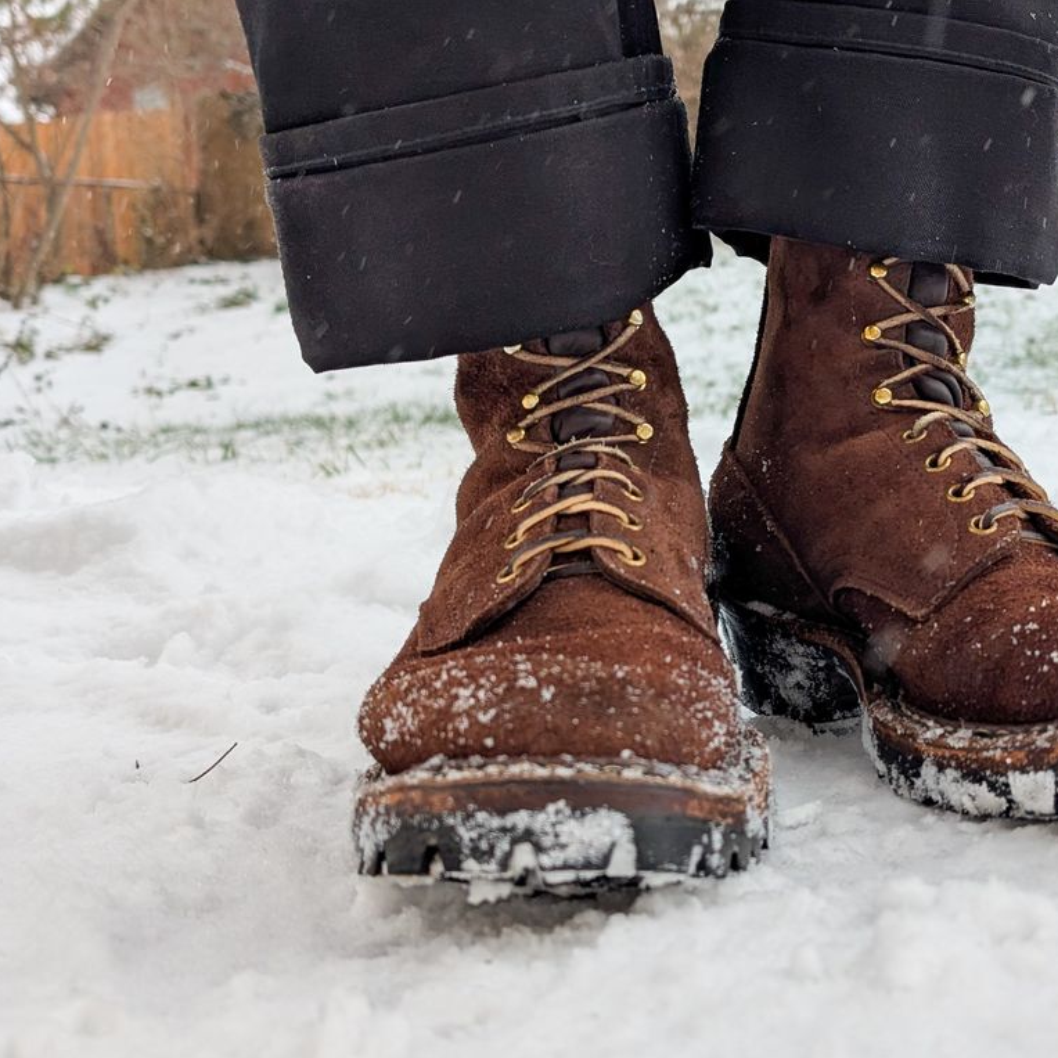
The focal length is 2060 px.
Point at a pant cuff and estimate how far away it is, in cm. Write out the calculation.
Location: (482, 213)
Opposite edges: (283, 262), (684, 161)
Size in pixels = sqrt((684 - 283)^2 + (262 - 161)^2) = 414 px
True size ≈ 12.7 cm
Distance from the camera = focal length * true size / size in pixels = 2060 * 12.7 / 414 = 63.2 cm
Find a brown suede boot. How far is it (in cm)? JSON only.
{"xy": [976, 580], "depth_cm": 64.1}
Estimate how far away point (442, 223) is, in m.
0.626
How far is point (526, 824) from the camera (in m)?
0.536
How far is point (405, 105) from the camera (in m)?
0.622
